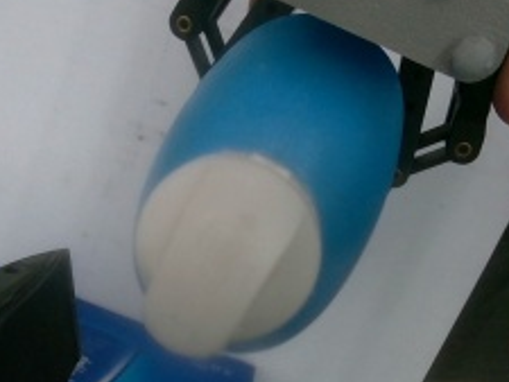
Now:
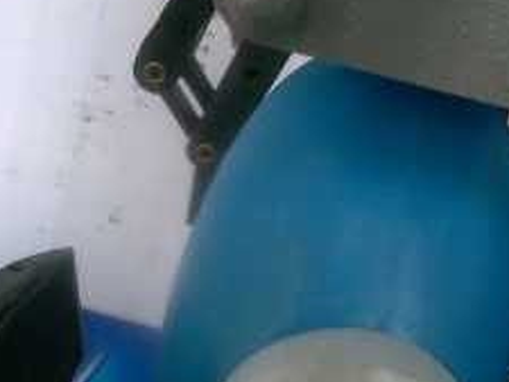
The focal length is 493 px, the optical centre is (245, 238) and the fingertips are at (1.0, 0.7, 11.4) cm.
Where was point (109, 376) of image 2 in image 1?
[139, 372]
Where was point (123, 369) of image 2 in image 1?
[151, 368]
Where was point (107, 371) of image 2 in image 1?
[136, 368]
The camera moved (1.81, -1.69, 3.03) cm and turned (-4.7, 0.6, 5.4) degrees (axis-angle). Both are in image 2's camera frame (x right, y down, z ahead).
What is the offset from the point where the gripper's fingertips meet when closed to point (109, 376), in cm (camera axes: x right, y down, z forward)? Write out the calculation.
Same point in image 1: (139, 372)
Lens distortion: small
With the camera's turn undone = (139, 372) rotated by (4.7, -0.6, -5.4) degrees = (147, 339)
Disparity in x = 147 − 109 = 38 px
Pixels from centre = 147 − 245 = -98 px
Depth = (focal length × move right − pixels from centre × move ahead) / disparity = (493 × 1.81 − (-98) × 3.03) / 38 = (892.33 − (-296.94)) / 38 = 1189.27 / 38 = 31.3 cm
Right of the camera = (x − centre x) × depth / focal length = (109 − 245) × 31.3 / 493 = -8.6 cm
Down from the camera = (y − centre y) × depth / focal length = (376 − 238) × 31.3 / 493 = 8.8 cm
From the fingertips = (right, down, depth) − fingertips = (-8.6, 8.8, 31.3) − (1.0, 0.7, 11.4) = (-9.6, 8.1, 19.9) cm
Is that point where the fingertips would close? no
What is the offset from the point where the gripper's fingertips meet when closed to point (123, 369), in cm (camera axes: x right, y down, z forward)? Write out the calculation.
Same point in image 1: (151, 368)
Lens distortion: small
With the camera's turn undone = (151, 368) rotated by (4.7, -0.6, -5.4) degrees = (158, 334)
Disparity in x = 158 − 123 = 35 px
Pixels from centre = 158 − 245 = -87 px
Depth = (focal length × move right − pixels from centre × move ahead) / disparity = (493 × 1.81 − (-87) × 3.03) / 35 = (892.33 − (-263.61)) / 35 = 1155.94 / 35 = 33.0 cm
Right of the camera = (x − centre x) × depth / focal length = (123 − 245) × 33.0 / 493 = -8.2 cm
Down from the camera = (y − centre y) × depth / focal length = (369 − 238) × 33.0 / 493 = 8.8 cm
From the fingertips = (right, down, depth) − fingertips = (-8.2, 8.8, 33.0) − (1.0, 0.7, 11.4) = (-9.2, 8.1, 21.6) cm
Is that point where the fingertips would close? no
